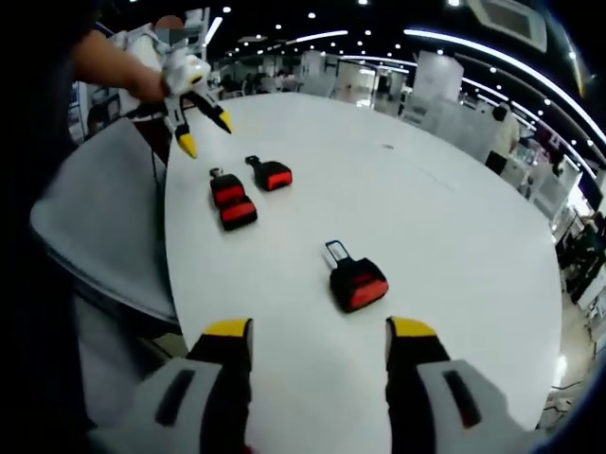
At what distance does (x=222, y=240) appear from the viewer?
9.80 inches

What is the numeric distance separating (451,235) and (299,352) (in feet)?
0.992

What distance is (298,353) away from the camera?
0.160 meters

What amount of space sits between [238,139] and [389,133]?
22.63 inches

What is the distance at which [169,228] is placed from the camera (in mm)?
257

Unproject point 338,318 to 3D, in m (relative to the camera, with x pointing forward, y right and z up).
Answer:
(0.187, 0.029, -0.087)

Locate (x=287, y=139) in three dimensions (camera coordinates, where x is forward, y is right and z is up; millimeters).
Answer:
(533, -63, 266)

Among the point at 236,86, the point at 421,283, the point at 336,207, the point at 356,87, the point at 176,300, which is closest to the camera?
the point at 176,300

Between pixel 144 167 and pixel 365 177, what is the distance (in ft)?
1.613

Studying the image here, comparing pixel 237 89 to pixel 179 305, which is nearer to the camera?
pixel 179 305

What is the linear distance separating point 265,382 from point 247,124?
30.83 inches

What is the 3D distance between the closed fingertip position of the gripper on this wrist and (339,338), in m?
0.066

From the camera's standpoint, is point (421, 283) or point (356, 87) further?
point (356, 87)

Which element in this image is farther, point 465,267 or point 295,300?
point 465,267

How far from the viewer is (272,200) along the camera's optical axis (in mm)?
315

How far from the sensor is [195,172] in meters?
0.382

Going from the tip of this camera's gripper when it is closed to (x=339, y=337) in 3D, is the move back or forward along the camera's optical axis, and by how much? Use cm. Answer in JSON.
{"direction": "forward", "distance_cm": 4.8}

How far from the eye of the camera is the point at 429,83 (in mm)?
2987

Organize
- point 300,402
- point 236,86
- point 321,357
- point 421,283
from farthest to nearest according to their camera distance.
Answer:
point 236,86
point 421,283
point 321,357
point 300,402

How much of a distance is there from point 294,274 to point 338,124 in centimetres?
69.5

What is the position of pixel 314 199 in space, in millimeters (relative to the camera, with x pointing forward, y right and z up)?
(325, 9, 54)

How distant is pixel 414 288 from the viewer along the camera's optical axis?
0.213m

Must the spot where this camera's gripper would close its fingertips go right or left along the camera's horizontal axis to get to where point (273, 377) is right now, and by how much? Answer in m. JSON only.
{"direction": "left", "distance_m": 0.036}

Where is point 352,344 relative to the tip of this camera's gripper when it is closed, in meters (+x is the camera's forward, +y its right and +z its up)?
(0.042, 0.037, -0.046)

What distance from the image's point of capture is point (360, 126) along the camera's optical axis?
723 mm

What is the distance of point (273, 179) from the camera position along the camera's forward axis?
1.053 feet

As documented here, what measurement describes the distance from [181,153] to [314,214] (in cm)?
47.2
